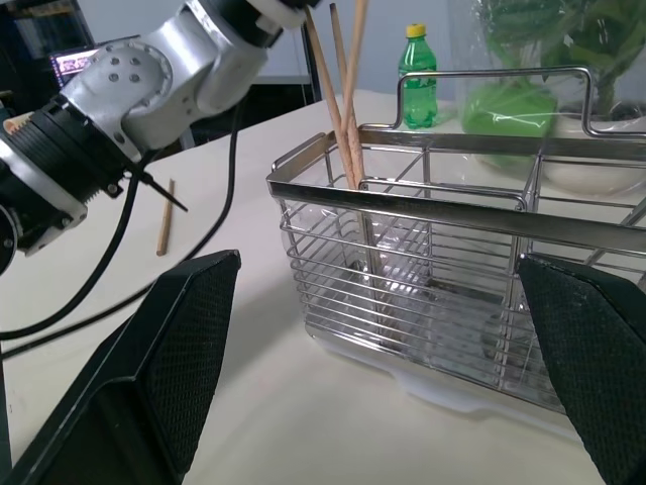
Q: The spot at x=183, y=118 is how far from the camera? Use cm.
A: Around 25.1 centimeters
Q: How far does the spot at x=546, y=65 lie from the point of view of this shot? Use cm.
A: Around 36.2 centimeters
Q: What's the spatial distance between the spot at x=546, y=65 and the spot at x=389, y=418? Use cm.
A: Around 33.9 centimeters
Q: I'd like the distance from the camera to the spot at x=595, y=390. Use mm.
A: Around 71 millimeters
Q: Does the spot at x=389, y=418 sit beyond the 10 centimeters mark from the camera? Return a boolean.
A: True
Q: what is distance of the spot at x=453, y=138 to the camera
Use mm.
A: Around 231 millimeters
